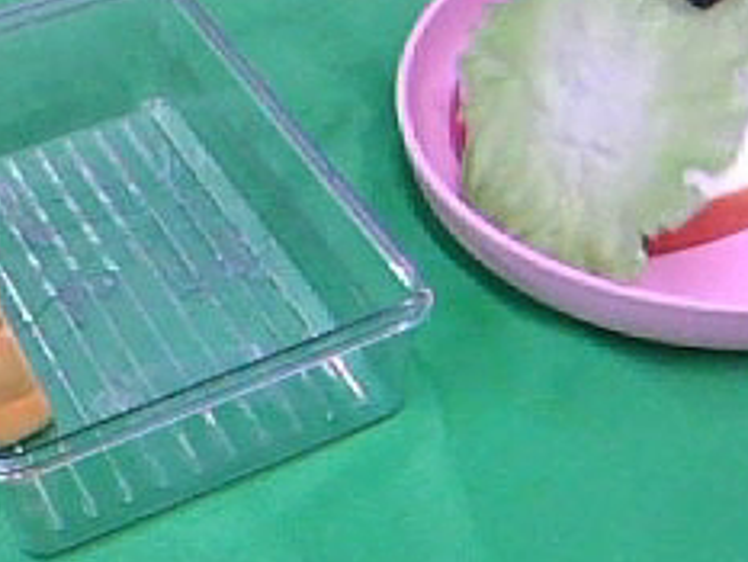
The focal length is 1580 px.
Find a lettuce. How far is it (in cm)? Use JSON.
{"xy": [608, 91], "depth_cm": 48.2}
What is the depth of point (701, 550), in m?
0.44
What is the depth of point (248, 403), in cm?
43.9
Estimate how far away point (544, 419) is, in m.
0.47
